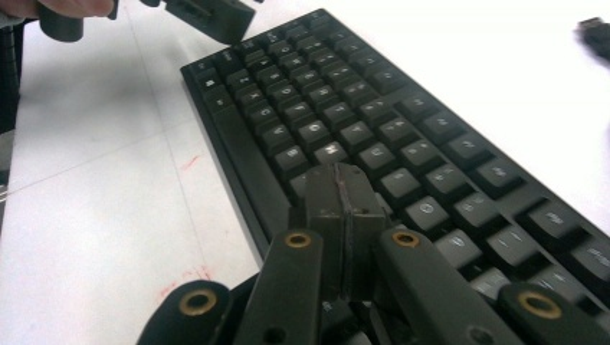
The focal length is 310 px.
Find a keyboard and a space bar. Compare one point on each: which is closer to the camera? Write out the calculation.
Keyboard: pixel (308, 104), depth ≈ 19.5 cm
Space bar: pixel (268, 200), depth ≈ 15.5 cm
Compare the depths: 15.5 < 19.5
Answer: space bar
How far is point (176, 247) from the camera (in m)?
0.165
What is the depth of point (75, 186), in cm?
19.7
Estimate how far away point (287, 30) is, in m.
0.240
